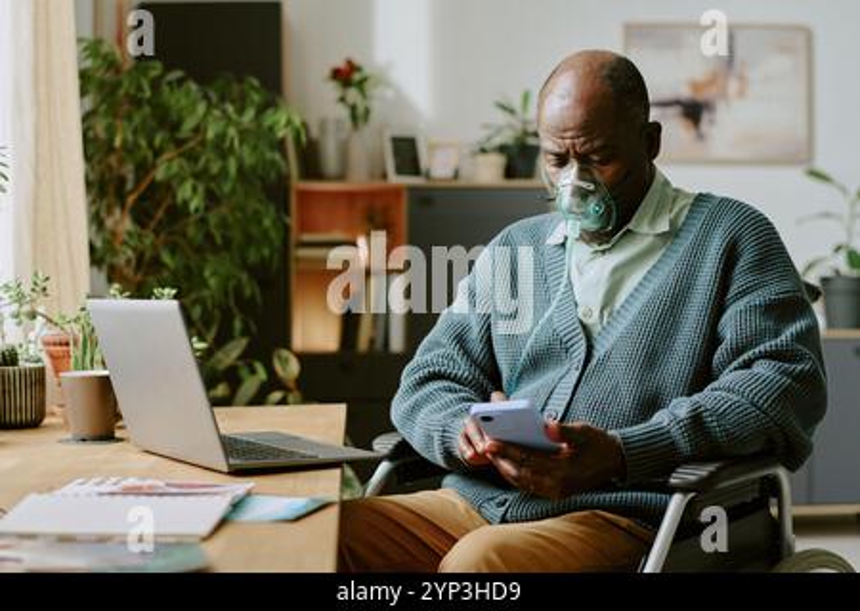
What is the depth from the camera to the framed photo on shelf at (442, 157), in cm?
462.9
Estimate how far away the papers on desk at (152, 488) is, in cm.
140.8
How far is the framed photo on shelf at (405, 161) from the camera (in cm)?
464.1
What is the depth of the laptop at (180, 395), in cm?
162.2
